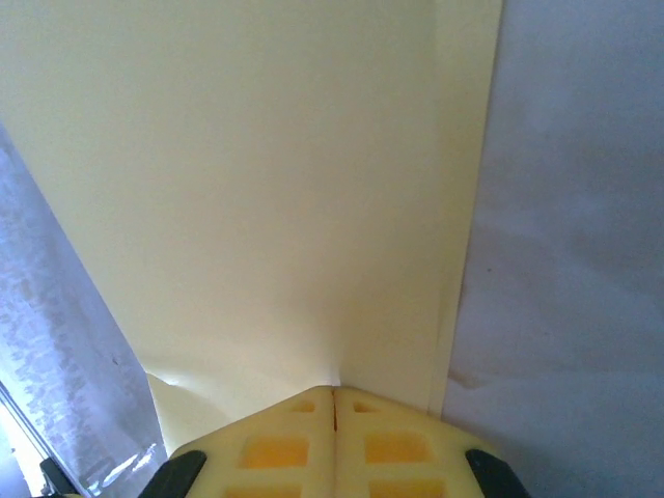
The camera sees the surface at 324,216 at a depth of 3.0 in.
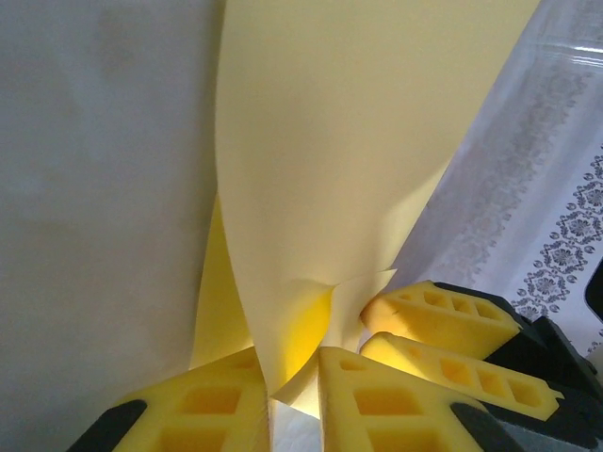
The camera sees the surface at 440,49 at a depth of 4.0 in.
